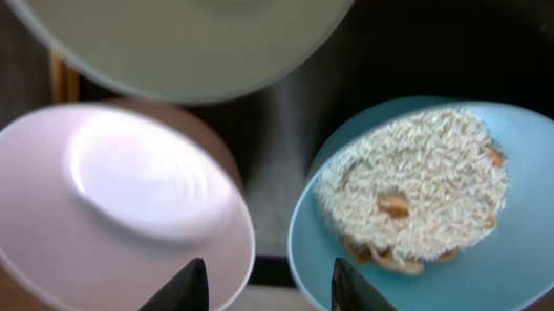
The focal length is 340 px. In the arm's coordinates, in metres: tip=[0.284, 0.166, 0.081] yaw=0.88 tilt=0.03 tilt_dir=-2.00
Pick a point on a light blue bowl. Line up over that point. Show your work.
Light blue bowl: at (470, 290)
Going straight down, the gripper lands at: (270, 157)
Gap right in the image: about 0.098 m
Gap up in the image: about -0.051 m
Image right, in the arm's axes = (cos(yaw), sin(yaw)) = (cos(0.88), sin(0.88)) = (0.637, 0.771)
Image up, in the arm's axes = (-sin(yaw), cos(yaw)) = (-0.771, 0.637)
Move = gap right * image right + gap up * image up = 0.098 * (0.637, 0.771) + (-0.051) * (-0.771, 0.637) = (0.102, 0.043) m
Target = tip + move = (0.284, 0.166) + (0.102, 0.043) = (0.386, 0.209) m
Distance to move = sqrt(0.102^2 + 0.043^2) = 0.111 m
Lined up before moving (within 0.02 m)? 0.111 >= 0.02, so no
